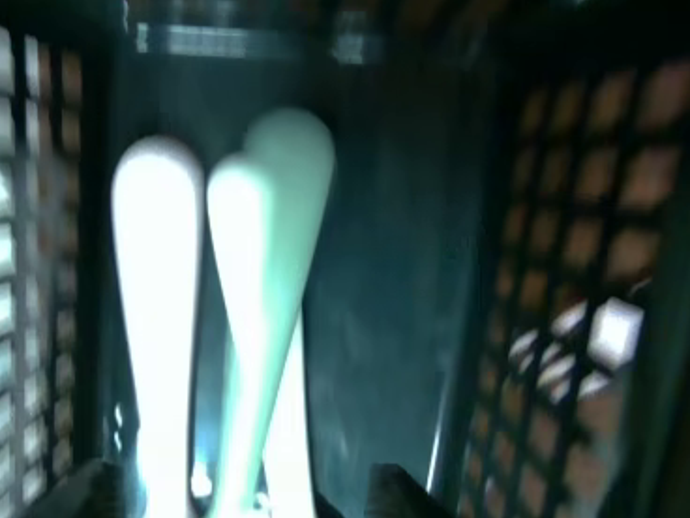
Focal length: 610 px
The spot at (561, 62) vs the spot at (443, 363), which is nearer the lens?
1. the spot at (561, 62)
2. the spot at (443, 363)
1
The spot at (582, 366) vs the spot at (293, 104), which is nearer the lens?
1. the spot at (582, 366)
2. the spot at (293, 104)
1
The basket at (4, 233) vs the spot at (503, 507), which is nearer the lens?
1. the basket at (4, 233)
2. the spot at (503, 507)
1
